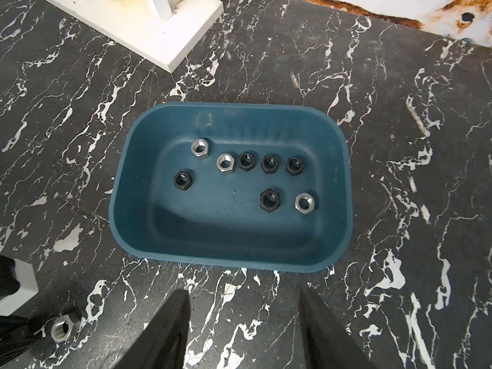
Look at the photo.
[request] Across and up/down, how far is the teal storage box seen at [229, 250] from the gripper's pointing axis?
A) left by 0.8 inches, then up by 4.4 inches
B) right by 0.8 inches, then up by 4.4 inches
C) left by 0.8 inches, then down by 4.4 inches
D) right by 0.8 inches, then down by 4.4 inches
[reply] C
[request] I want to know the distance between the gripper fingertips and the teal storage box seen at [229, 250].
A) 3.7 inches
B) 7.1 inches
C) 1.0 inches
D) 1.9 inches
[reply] B
